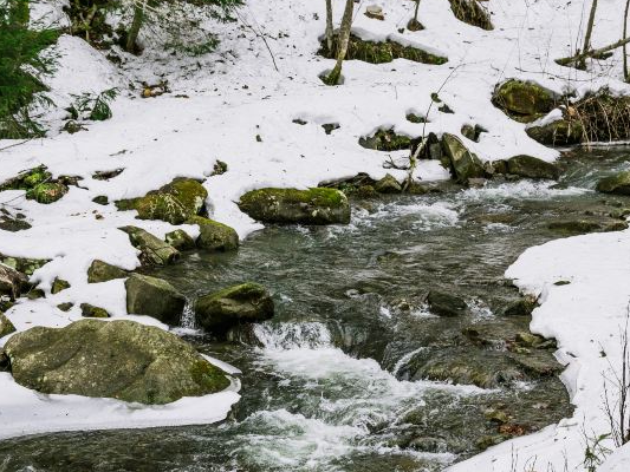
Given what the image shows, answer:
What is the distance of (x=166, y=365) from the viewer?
256 inches

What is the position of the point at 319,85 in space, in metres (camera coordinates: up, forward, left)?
(3.87, 17.82, -0.13)

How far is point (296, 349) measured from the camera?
7.52 meters

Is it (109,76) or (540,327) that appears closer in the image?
(540,327)

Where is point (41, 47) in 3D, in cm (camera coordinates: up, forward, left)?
(299, 1130, 433)

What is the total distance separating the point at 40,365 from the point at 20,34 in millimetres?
6470

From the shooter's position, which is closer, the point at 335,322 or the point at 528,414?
the point at 528,414

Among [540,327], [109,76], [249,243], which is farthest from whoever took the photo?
[109,76]

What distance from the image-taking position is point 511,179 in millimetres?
14414

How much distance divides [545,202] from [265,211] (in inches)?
205

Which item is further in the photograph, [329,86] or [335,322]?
[329,86]

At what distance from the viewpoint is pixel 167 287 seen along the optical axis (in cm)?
806

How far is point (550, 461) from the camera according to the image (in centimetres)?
436

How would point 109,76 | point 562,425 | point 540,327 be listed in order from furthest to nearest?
point 109,76 > point 540,327 > point 562,425

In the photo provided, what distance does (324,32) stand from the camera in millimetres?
20449

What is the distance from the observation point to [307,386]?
6675mm

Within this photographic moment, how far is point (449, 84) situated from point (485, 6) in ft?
27.1

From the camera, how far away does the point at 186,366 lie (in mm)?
6576

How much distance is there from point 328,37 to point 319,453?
16069mm

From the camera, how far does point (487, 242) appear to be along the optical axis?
1056 centimetres

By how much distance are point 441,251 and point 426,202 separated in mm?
2789

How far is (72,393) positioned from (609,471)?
15.6ft

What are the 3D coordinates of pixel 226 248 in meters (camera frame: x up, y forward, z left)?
(-0.19, 10.41, 1.33)
